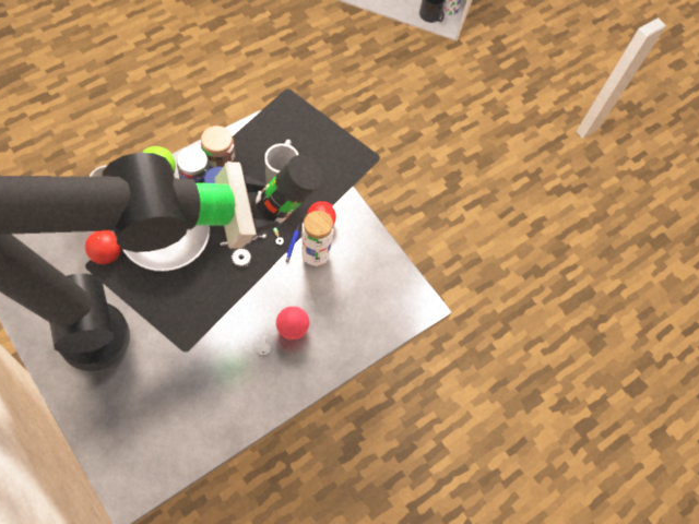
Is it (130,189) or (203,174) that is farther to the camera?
(203,174)

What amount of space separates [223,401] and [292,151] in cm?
53.1

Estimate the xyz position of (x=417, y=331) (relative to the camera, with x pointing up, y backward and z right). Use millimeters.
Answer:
(-143, -1554, 141)

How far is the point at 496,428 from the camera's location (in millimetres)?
2331

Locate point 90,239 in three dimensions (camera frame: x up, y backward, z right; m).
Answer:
(0.044, -1.516, -0.512)

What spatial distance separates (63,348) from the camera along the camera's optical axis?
1350 mm

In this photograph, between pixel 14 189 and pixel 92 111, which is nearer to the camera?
pixel 14 189

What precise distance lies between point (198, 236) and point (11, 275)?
515 mm

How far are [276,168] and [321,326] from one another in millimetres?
372

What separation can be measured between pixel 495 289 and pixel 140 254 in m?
1.342

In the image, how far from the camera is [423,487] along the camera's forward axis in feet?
7.340

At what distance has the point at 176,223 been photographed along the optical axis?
1092 millimetres

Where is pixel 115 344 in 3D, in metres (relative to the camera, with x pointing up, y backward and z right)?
(-0.157, -1.455, -0.445)

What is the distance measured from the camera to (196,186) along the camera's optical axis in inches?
44.71

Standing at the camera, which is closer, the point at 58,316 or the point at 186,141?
the point at 58,316

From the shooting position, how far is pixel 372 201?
2639mm

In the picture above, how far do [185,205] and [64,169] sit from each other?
165.5 centimetres

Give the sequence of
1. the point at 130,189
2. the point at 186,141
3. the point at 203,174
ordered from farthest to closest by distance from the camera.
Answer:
the point at 186,141
the point at 203,174
the point at 130,189

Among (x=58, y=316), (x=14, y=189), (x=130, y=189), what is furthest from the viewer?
(x=58, y=316)

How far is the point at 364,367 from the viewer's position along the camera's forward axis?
151.2cm

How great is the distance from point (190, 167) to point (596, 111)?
1.702m

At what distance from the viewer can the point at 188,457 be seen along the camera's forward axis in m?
1.410

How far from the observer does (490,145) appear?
278.3 cm
